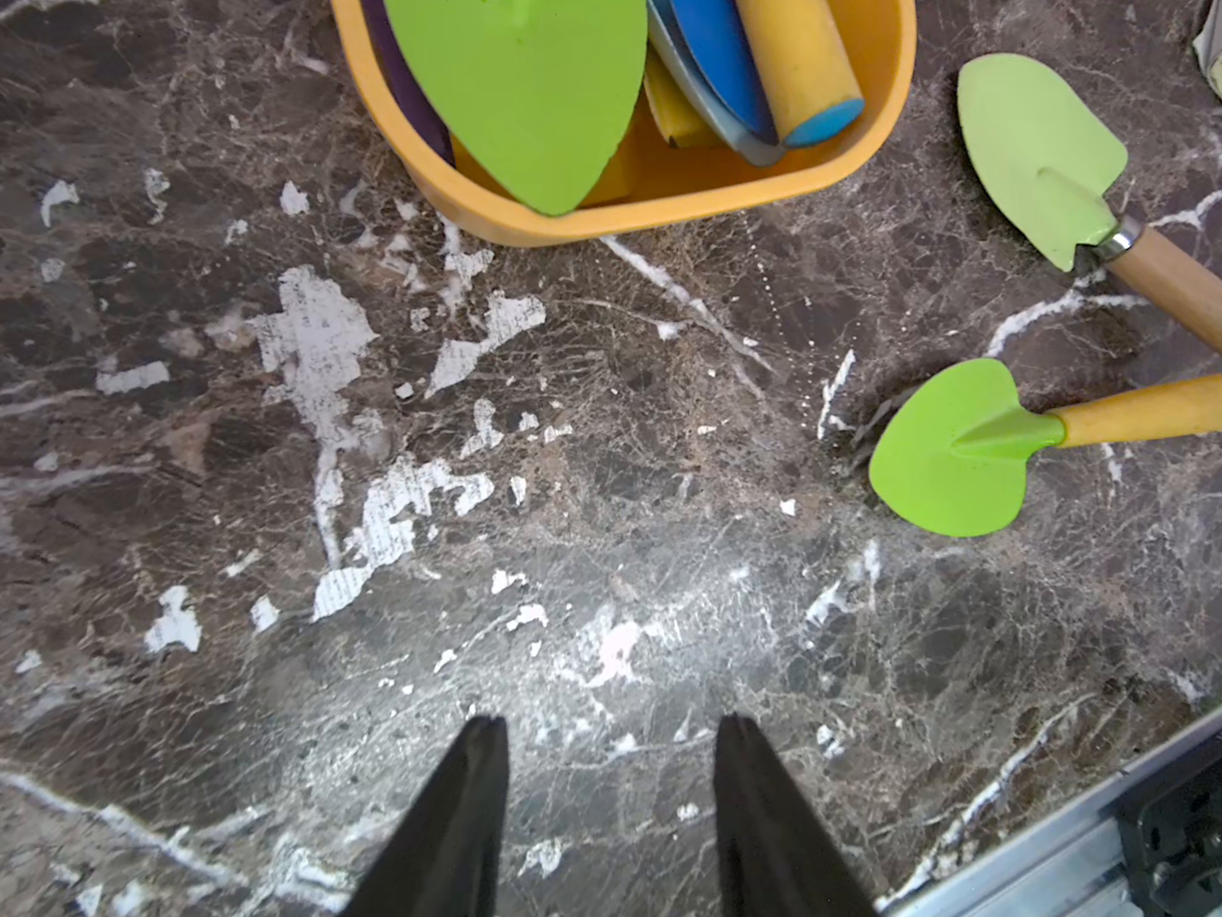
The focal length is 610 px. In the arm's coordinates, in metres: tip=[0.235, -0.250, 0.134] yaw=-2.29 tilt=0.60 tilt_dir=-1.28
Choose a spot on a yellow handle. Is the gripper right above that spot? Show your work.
Yellow handle: at (1169, 410)
Spot straight below the gripper: (491, 572)
Gap right in the picture: about 0.304 m
Gap up in the picture: about 0.051 m
Picture right, in the arm's axes = (cos(yaw), sin(yaw)) = (cos(-2.29), sin(-2.29)) = (-0.659, -0.752)
Picture up, in the arm's axes = (-sin(yaw), cos(yaw)) = (0.752, -0.659)
Move = gap right * picture right + gap up * picture up = 0.304 * (-0.659, -0.752) + 0.051 * (0.752, -0.659) = (-0.162, -0.262) m
Goal = tip + move = (0.235, -0.250) + (-0.162, -0.262) = (0.073, -0.512) m
Length of the move = sqrt((-0.162)^2 + (-0.262)^2) = 0.308 m
Lined up (within 0.02 m)? 0.308 >= 0.02, so no
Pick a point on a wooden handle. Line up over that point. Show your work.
Wooden handle: at (1198, 295)
Spot straight below the gripper: (491, 572)
Gap right in the picture: about 0.323 m
Gap up in the picture: about 0.101 m
Picture right, in the arm's axes = (cos(yaw), sin(yaw)) = (cos(-2.29), sin(-2.29)) = (-0.659, -0.752)
Picture up, in the arm's axes = (-sin(yaw), cos(yaw)) = (0.752, -0.659)
Move = gap right * picture right + gap up * picture up = 0.323 * (-0.659, -0.752) + 0.101 * (0.752, -0.659) = (-0.137, -0.309) m
Goal = tip + move = (0.235, -0.250) + (-0.137, -0.309) = (0.098, -0.559) m
Length of the move = sqrt((-0.137)^2 + (-0.309)^2) = 0.338 m
Already lined up (within 0.02 m)? 0.338 >= 0.02, so no
